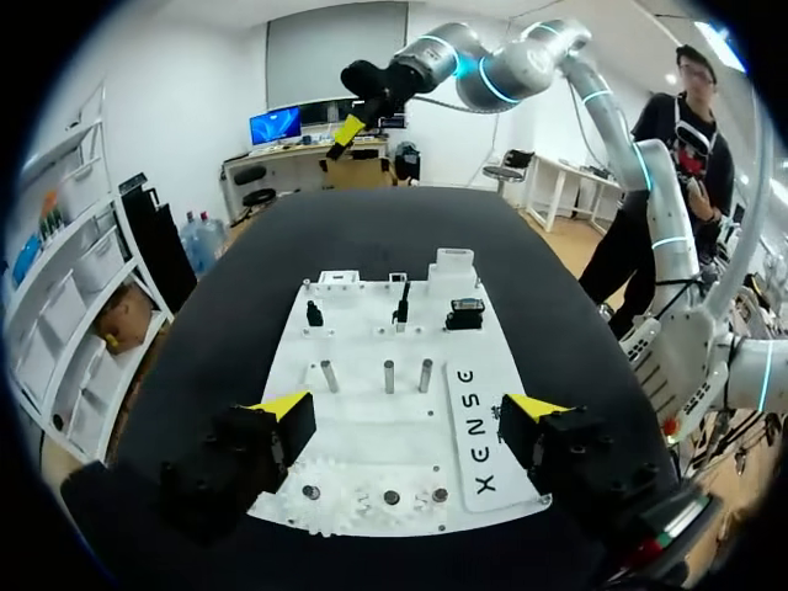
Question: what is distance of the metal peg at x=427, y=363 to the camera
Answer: 0.197m

